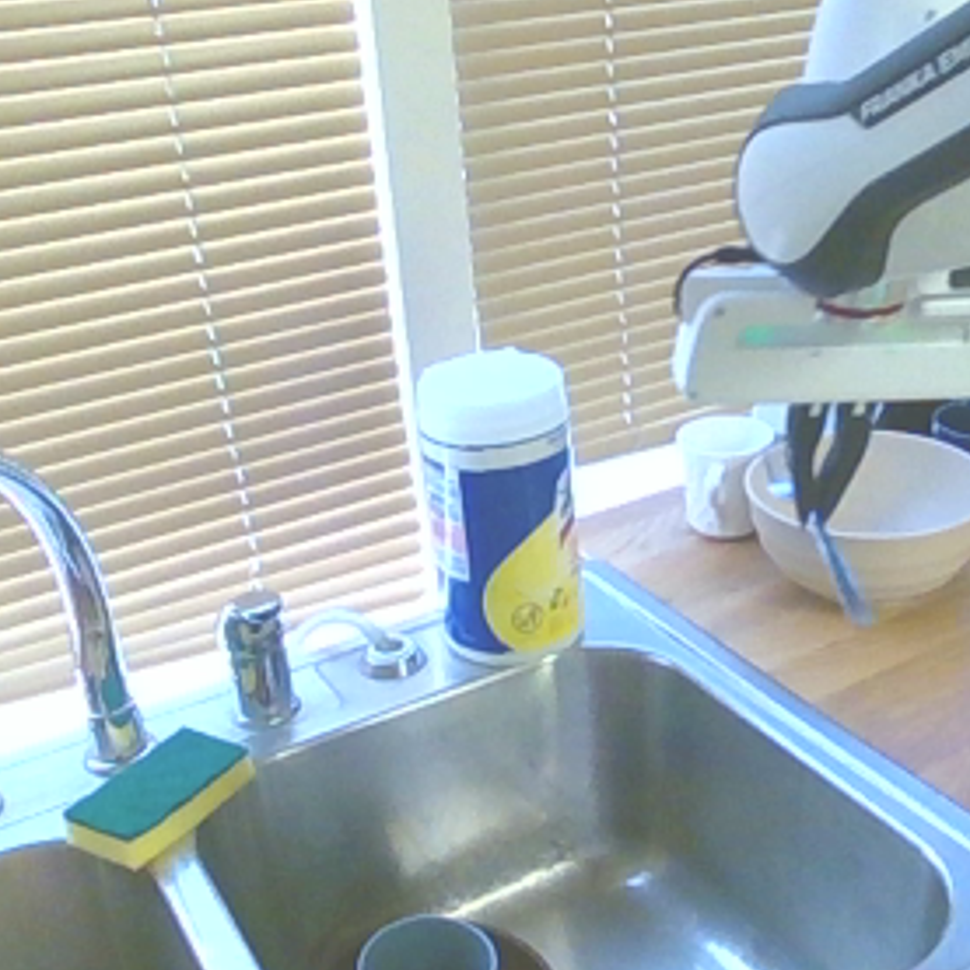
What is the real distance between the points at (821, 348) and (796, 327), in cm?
2.1
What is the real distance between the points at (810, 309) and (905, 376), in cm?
7.9
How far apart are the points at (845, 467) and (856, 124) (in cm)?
32.2
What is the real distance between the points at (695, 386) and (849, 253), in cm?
21.2
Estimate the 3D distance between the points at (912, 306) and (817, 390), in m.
0.07
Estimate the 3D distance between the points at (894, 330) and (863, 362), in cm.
2.6
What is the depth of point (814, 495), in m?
0.88
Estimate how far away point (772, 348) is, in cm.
80.9
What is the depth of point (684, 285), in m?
0.80
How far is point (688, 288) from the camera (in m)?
0.80
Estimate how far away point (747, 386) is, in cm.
82.1
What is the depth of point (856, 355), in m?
0.82
